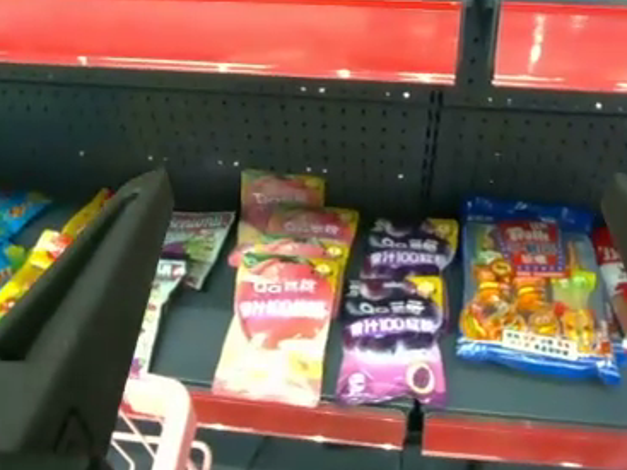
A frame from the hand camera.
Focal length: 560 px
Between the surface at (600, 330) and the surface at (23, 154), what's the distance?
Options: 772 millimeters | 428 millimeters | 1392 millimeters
772 millimeters

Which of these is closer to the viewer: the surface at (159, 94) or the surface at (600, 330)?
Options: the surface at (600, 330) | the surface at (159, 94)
the surface at (600, 330)

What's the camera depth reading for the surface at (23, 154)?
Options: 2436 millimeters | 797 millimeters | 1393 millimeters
797 millimeters

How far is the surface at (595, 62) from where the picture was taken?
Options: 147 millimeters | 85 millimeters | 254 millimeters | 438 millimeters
254 millimeters

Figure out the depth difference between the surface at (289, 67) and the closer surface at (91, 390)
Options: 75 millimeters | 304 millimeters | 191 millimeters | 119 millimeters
191 millimeters

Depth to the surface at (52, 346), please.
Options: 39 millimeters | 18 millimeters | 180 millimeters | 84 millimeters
84 millimeters

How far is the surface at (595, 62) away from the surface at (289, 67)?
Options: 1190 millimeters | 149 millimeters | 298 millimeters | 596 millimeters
149 millimeters

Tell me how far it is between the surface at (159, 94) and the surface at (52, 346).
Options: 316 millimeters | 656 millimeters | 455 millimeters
656 millimeters

